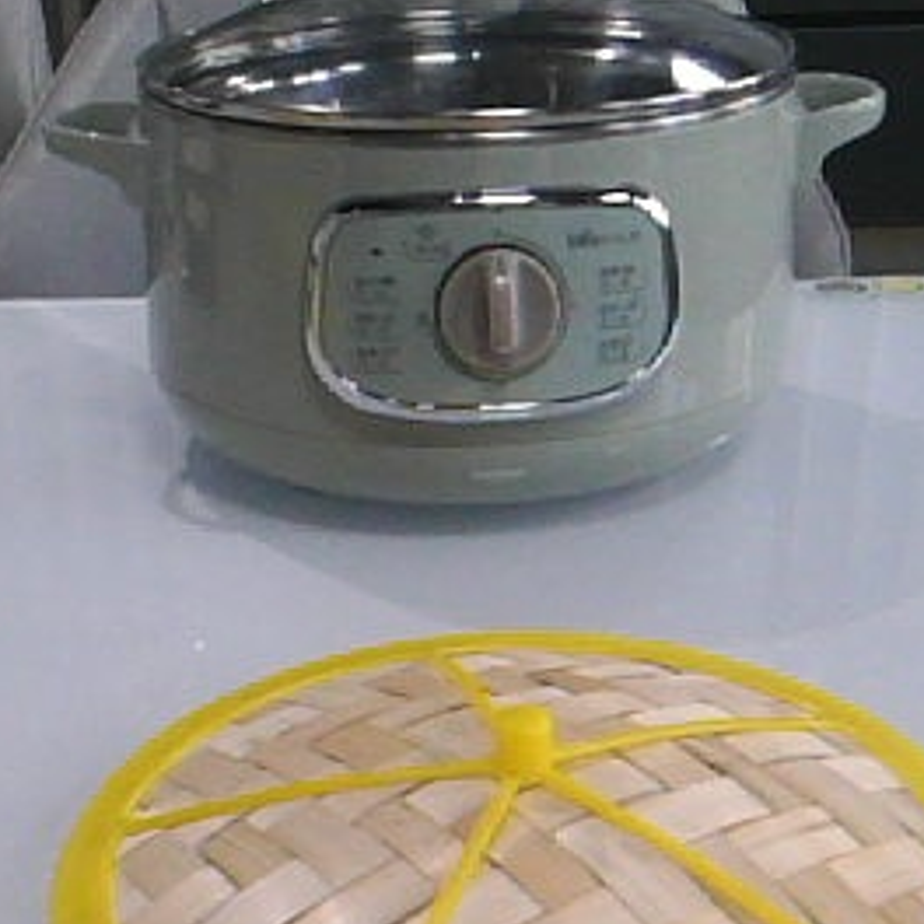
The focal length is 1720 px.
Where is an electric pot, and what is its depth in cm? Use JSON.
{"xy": [463, 201], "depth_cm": 53.7}
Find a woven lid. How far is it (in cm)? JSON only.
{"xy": [418, 831], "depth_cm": 37.9}
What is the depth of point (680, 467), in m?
0.654
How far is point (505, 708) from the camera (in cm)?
39.9
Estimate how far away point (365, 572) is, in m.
0.583
